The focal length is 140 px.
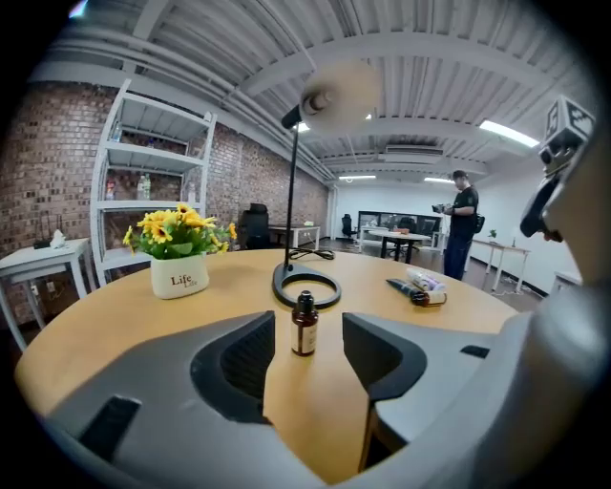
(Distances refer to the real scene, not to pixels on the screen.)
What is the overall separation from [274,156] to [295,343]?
3526mm

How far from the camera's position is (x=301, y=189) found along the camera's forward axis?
4.138 metres

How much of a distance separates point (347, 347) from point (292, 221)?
12.702 ft

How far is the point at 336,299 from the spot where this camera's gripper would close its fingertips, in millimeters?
174

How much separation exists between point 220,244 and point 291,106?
3.065 m

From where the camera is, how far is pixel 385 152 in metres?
3.255

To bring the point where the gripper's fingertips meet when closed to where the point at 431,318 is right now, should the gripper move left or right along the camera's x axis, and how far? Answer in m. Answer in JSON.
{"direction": "right", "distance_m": 0.213}

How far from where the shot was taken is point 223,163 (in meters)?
1.910

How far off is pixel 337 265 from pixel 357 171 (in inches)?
222.92

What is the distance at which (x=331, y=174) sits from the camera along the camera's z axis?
490.9 centimetres

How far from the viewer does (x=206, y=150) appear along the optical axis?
1.125 m

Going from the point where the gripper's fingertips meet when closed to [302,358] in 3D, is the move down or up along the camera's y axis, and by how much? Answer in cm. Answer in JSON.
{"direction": "down", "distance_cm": 8.7}

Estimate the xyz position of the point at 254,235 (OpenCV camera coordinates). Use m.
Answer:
(-0.870, -0.072, 2.210)

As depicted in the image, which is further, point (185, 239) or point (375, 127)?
point (375, 127)

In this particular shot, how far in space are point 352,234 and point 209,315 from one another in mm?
5641

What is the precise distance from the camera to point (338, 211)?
583.4 centimetres

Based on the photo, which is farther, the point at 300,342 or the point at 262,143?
the point at 262,143

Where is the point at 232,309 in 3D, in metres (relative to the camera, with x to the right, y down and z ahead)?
(-0.132, 0.121, 0.218)

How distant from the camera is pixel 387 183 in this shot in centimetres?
489.6

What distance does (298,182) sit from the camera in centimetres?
395.8

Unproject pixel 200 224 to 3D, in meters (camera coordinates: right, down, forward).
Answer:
(-0.212, -0.029, 0.241)

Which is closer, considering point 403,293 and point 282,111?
point 403,293

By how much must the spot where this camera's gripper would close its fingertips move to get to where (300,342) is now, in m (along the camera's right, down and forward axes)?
(-0.018, 0.062, 0.031)

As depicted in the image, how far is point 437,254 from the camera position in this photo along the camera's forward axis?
409.3 cm

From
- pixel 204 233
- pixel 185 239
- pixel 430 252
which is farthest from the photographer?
pixel 430 252

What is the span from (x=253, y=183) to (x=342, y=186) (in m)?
4.104

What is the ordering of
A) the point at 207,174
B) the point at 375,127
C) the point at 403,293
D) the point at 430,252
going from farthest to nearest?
the point at 430,252 > the point at 375,127 > the point at 207,174 > the point at 403,293
